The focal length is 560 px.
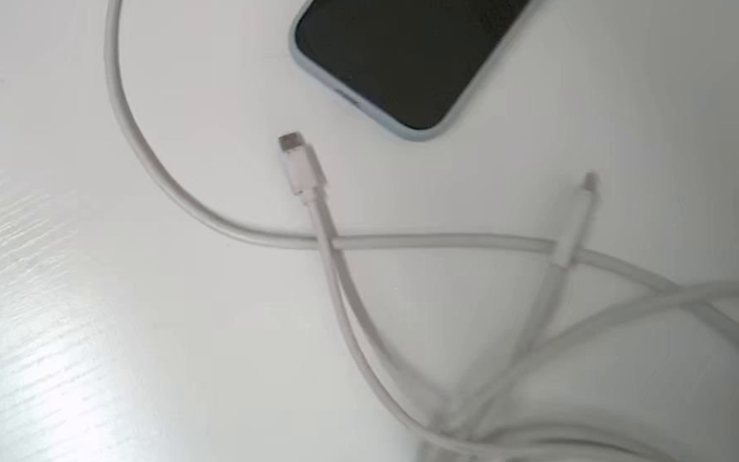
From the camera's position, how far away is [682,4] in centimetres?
27.6

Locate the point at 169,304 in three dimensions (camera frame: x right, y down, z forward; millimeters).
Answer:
(-85, 30, 231)

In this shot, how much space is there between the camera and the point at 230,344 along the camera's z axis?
23.3 centimetres

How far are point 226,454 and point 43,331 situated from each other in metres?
0.094

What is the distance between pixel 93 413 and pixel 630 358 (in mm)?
211

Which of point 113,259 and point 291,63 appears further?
point 291,63

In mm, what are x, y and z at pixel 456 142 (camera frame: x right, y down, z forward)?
(32, -35, 257)

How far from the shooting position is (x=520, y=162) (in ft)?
0.849

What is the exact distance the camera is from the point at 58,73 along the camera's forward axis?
235 millimetres

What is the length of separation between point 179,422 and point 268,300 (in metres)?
0.061

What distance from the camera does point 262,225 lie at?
24.1cm

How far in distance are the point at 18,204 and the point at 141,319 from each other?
0.078 metres

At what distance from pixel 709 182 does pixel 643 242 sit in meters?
0.033

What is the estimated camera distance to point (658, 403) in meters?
0.254

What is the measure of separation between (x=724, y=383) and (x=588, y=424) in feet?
0.159

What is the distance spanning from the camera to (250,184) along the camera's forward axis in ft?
0.794

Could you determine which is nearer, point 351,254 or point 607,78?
point 351,254

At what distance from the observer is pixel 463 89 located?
0.828 ft

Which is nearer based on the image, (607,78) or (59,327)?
(59,327)

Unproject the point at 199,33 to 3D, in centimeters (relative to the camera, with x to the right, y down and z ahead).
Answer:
(-7.8, -8.5, 24.7)

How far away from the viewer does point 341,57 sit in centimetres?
24.9
